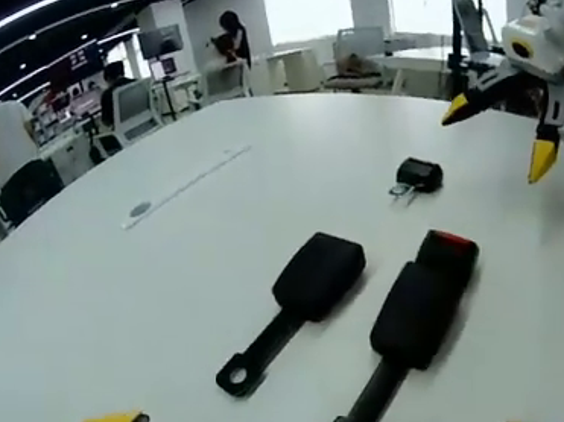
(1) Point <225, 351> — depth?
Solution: 23.0 centimeters
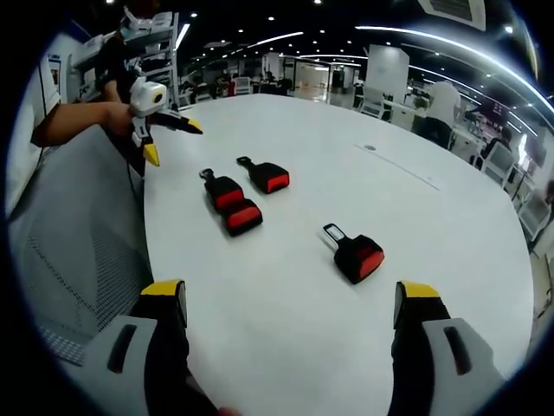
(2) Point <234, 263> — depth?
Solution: 21.8 centimeters
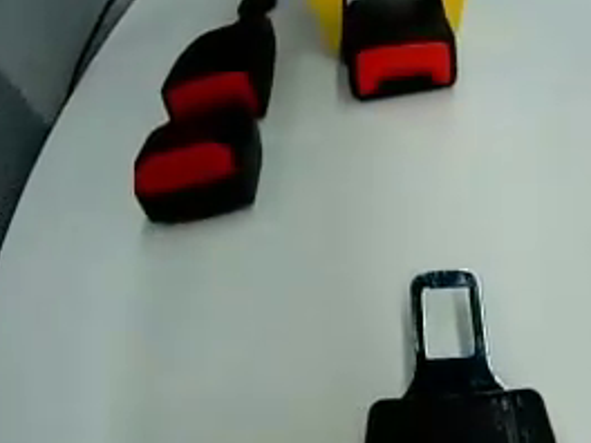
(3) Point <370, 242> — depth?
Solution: 17.6 centimeters
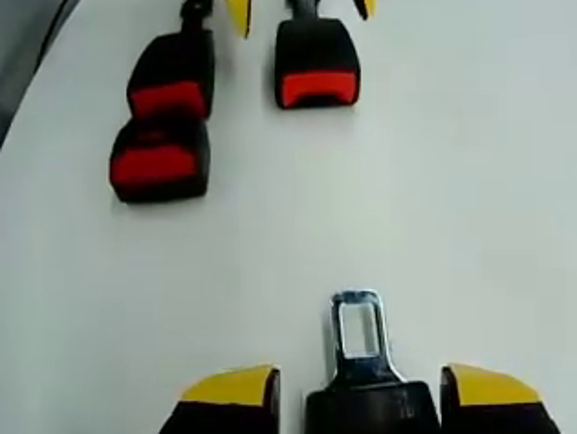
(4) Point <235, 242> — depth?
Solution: 19.4 centimeters
